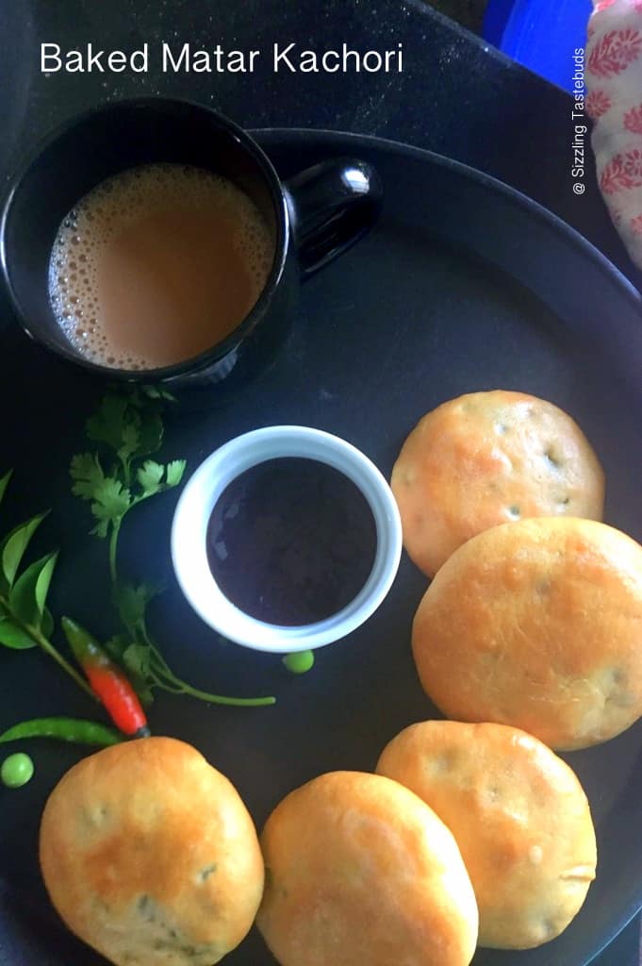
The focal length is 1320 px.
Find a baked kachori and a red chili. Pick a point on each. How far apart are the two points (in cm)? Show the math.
Baked kachori: at (504, 823), depth ≈ 36.5 cm
Red chili: at (107, 680), depth ≈ 39.2 cm
Difference in the image plane ≈ 12.0 cm
Depth difference = 39.2 − 36.5 = 2.7 cm
Straight-line distance = √(difference in the image plane² + depth difference²) = √(12.0² + 2.7²) = 12.3 cm
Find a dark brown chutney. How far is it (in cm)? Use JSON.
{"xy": [291, 541], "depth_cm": 39.6}
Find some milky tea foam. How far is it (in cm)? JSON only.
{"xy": [157, 266], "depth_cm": 39.2}
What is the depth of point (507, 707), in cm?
37.9
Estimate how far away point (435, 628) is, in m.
0.385
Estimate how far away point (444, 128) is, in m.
0.429
